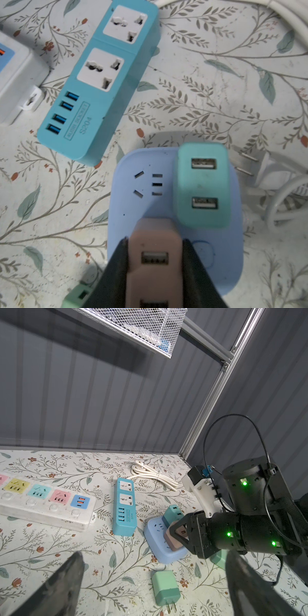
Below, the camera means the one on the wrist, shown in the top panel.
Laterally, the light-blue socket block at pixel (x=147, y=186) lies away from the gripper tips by 0.005 metres to the left.
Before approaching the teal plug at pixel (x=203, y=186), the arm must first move 0.024 metres to the right and 0.034 metres up.
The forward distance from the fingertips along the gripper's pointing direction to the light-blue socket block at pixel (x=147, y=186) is 0.044 metres.
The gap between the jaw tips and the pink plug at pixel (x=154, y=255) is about 0.016 metres.
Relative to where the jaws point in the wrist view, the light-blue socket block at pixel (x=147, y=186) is 0.005 metres up.
